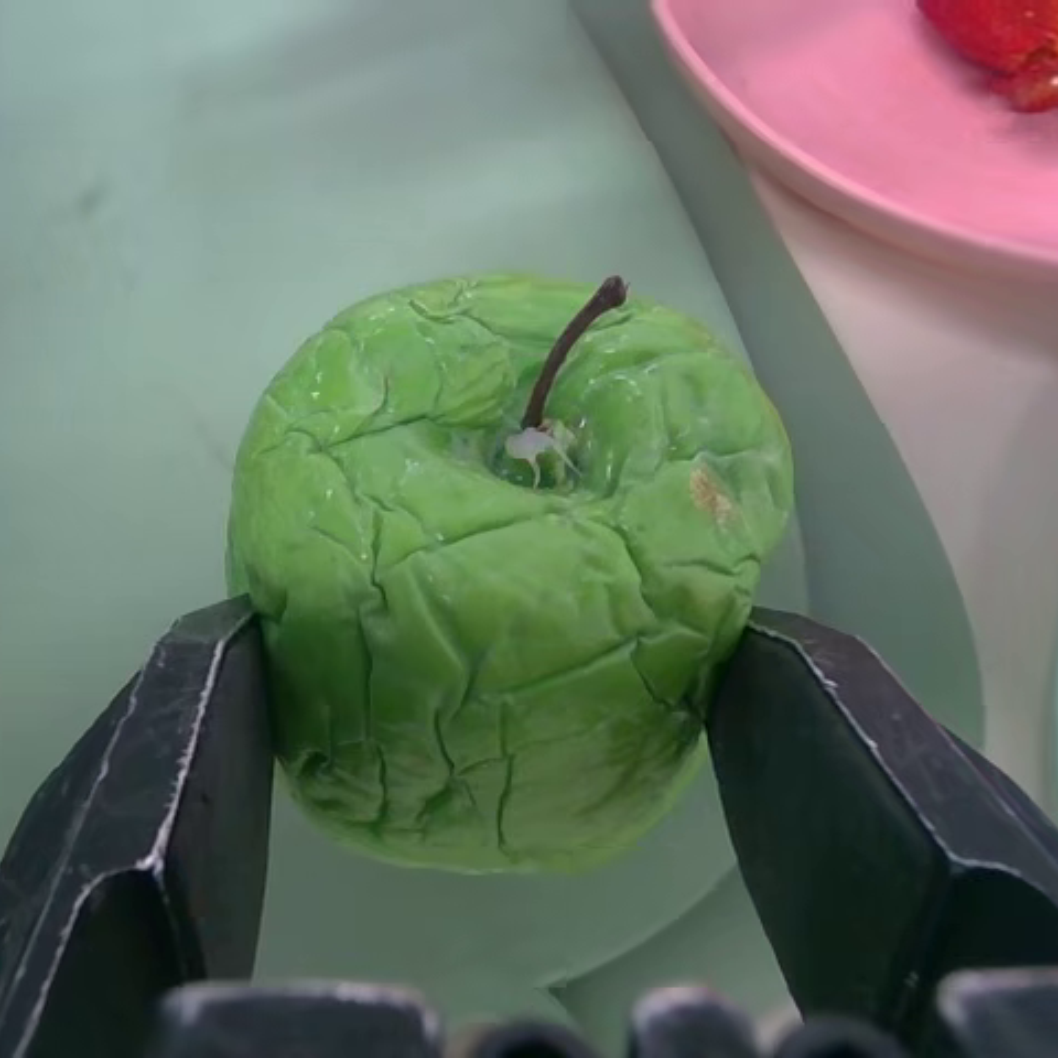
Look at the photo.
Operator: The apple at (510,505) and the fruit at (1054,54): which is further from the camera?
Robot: the fruit
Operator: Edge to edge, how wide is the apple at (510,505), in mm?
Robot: 54 millimetres
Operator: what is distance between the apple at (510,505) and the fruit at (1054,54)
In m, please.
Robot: 0.167 metres
